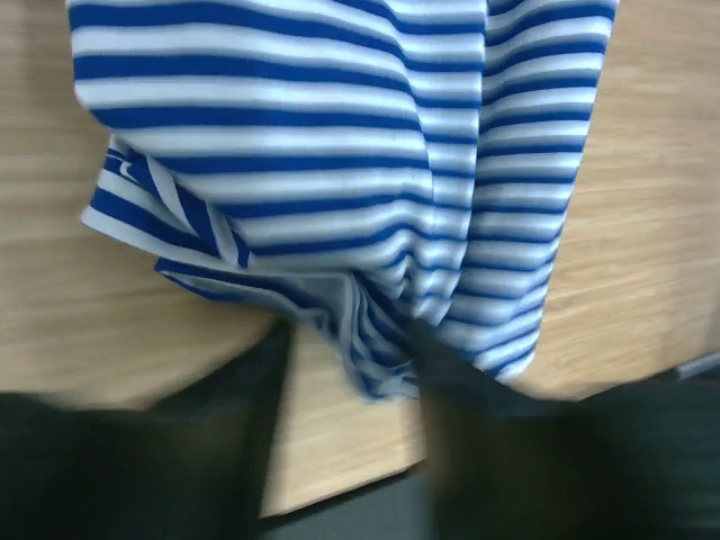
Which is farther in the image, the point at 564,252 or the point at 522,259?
the point at 564,252

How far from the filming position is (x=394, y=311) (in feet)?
0.41

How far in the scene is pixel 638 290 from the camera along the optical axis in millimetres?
242

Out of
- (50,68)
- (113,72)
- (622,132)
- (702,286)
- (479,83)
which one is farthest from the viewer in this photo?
(702,286)

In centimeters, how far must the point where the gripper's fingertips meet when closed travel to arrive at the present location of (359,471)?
7.4

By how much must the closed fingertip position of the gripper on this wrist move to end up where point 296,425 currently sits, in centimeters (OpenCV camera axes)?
(-2.1, 3.9, 1.5)

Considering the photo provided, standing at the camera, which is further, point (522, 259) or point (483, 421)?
point (522, 259)

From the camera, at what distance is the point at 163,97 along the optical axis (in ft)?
0.28

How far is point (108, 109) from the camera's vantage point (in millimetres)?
85

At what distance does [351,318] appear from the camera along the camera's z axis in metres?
0.12

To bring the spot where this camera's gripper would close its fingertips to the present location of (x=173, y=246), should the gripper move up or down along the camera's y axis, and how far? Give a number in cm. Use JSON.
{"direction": "up", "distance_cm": 2.4}

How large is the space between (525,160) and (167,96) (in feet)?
0.32

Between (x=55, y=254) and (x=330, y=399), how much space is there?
0.333 feet

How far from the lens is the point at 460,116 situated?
0.13m

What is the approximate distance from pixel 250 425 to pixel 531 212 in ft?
0.33

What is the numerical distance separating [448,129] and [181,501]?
11.2cm

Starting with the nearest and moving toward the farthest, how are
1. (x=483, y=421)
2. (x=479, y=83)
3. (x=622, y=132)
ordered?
(x=483, y=421) → (x=479, y=83) → (x=622, y=132)

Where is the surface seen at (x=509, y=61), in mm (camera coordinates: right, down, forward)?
(44, -63, 131)

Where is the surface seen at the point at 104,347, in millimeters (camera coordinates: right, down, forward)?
(-74, 22, 127)

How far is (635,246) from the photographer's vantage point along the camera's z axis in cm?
23.0

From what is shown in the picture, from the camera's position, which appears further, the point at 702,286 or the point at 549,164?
the point at 702,286

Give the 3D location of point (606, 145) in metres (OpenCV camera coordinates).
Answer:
(0.112, -0.058, 0.200)

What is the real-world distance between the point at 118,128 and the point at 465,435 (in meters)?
0.09

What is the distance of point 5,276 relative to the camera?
112 millimetres

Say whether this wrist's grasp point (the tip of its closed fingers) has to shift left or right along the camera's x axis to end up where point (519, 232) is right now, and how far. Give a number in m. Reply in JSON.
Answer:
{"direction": "right", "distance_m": 0.051}

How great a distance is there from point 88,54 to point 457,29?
0.304 feet

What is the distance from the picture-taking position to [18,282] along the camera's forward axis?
11.3 cm
